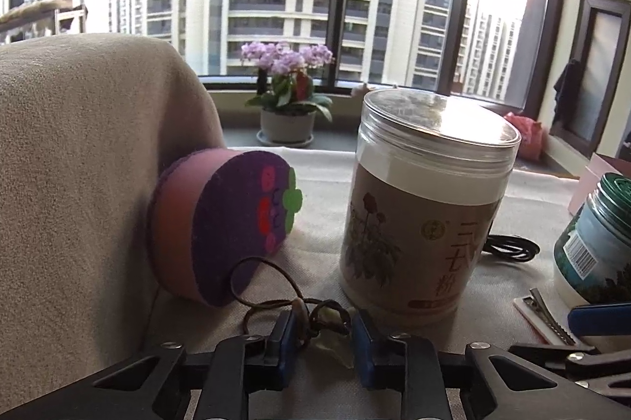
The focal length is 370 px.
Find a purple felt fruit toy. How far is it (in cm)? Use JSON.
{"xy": [223, 223], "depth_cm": 16.7}
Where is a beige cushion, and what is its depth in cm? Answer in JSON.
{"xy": [43, 185], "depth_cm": 8.2}
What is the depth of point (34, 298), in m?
0.077
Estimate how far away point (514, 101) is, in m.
2.075
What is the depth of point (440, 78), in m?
1.943
